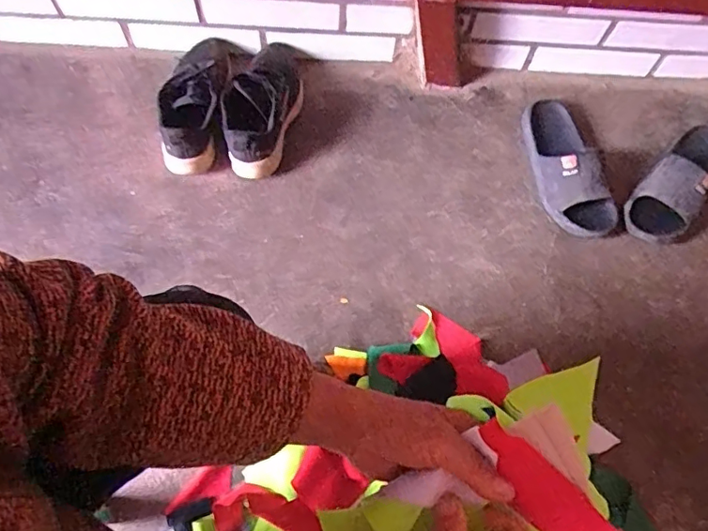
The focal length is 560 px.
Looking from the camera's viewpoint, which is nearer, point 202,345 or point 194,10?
point 202,345

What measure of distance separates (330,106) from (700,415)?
813 millimetres

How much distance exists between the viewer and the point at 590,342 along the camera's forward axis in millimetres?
890

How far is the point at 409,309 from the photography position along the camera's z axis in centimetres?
89.4

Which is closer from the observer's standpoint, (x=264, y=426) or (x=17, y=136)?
(x=264, y=426)

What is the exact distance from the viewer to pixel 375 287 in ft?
2.966

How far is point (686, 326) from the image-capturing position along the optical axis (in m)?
0.906

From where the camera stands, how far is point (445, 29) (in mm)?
965

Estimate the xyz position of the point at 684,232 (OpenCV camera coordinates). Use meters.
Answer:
(0.563, -0.057, 0.945)

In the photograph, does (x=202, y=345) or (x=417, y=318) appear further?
(x=417, y=318)

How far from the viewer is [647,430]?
856mm

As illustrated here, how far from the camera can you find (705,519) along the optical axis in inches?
31.82

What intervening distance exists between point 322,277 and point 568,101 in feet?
1.898

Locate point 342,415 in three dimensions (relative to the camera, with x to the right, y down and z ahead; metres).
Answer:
(-0.008, 0.098, 0.365)

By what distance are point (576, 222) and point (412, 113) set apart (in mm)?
357

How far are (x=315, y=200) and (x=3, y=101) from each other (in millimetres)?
549

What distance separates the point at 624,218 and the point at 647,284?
117mm

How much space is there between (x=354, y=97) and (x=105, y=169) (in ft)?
1.525

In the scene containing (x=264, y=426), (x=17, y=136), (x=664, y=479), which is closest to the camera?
(x=264, y=426)

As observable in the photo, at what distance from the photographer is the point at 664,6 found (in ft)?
2.991

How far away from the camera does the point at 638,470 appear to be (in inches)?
32.74

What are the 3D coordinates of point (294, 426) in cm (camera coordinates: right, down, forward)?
(-3.9, 10.7, 36.8)

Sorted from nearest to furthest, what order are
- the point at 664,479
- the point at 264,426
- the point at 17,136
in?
the point at 264,426
the point at 664,479
the point at 17,136
